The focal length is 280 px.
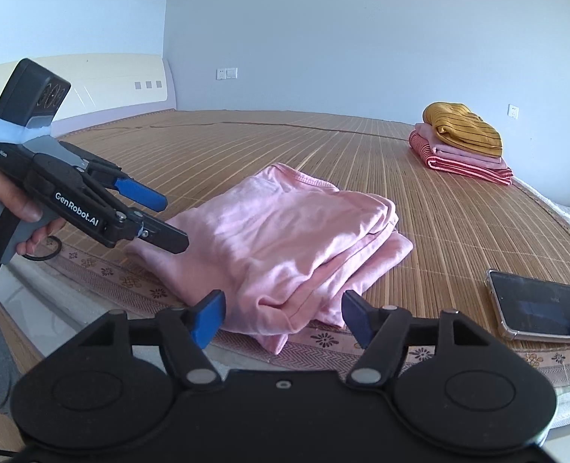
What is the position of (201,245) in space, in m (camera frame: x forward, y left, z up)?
(0.205, 0.063, -0.010)

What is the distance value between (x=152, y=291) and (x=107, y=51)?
201.1cm

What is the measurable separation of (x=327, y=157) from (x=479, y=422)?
52.6 cm

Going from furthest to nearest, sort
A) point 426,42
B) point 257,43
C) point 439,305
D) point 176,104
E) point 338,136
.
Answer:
point 176,104 → point 257,43 → point 426,42 → point 338,136 → point 439,305

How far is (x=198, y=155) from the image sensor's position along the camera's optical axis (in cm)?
51.3

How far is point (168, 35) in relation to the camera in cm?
177.3

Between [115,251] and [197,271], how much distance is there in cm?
10.7

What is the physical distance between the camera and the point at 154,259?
19.4 centimetres

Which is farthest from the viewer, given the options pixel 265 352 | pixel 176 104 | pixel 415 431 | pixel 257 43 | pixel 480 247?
pixel 176 104

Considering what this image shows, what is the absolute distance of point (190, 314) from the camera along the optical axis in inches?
3.50

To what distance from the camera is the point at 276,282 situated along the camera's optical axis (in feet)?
0.520

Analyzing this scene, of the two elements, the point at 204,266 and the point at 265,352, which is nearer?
the point at 265,352

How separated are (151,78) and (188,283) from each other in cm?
215.6

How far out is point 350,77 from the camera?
1625 mm

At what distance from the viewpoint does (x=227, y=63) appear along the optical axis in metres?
1.785

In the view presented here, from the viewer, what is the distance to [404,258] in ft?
0.754

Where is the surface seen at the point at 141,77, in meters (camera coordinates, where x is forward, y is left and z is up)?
(1.614, 1.047, 1.122)

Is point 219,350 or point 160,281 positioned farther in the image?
point 160,281

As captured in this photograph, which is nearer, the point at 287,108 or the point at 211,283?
the point at 211,283

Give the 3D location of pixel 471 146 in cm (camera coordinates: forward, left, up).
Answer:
(45.2, -37.4, 16.9)

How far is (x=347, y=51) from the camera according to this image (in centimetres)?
154.4

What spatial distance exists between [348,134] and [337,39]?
119.5 cm

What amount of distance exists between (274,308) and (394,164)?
450 millimetres
